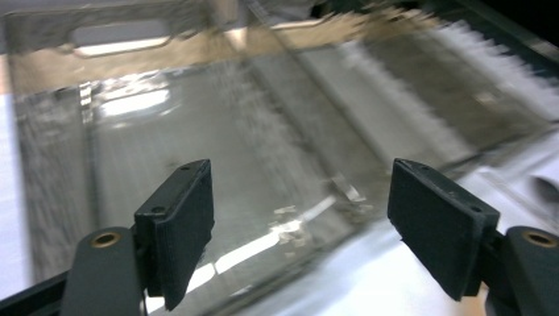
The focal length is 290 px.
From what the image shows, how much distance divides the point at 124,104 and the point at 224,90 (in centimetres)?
9.7

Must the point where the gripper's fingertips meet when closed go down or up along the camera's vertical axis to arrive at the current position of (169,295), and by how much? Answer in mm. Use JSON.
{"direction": "down", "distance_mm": 26}

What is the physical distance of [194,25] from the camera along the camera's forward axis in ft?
0.949

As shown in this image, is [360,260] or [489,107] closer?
[360,260]

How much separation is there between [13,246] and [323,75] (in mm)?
337

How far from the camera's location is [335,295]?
8.12 inches

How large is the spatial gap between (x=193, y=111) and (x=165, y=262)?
0.785 feet

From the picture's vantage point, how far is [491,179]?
1.015ft

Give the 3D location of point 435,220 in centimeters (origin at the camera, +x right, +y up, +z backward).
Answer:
(4.2, -1.7, -7.7)

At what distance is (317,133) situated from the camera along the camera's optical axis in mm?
252

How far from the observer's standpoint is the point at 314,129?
255 mm

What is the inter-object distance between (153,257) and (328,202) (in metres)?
0.195

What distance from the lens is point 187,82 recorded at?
1.018 ft

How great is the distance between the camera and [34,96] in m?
0.212

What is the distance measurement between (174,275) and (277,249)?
0.510 ft

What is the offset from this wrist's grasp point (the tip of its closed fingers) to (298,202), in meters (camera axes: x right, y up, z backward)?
(0.007, -0.030, -0.130)

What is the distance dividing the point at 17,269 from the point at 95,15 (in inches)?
7.96

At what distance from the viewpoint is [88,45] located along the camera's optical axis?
0.851ft

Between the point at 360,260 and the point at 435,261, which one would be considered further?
the point at 360,260

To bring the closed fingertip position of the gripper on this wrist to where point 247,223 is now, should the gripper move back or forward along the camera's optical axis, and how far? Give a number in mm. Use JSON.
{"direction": "forward", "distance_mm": 112}

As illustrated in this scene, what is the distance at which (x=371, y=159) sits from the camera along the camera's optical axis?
0.200 metres

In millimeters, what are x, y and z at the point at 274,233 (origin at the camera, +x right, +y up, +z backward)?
(-3, -59, -224)

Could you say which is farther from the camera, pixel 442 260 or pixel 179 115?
pixel 179 115

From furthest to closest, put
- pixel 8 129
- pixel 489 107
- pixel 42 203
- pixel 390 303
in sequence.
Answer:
pixel 489 107 → pixel 8 129 → pixel 390 303 → pixel 42 203

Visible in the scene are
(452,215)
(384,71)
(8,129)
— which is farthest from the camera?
(384,71)

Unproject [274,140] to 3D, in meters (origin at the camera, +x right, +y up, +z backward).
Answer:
(-0.004, 0.015, -0.238)

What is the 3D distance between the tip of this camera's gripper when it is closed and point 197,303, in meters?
0.127
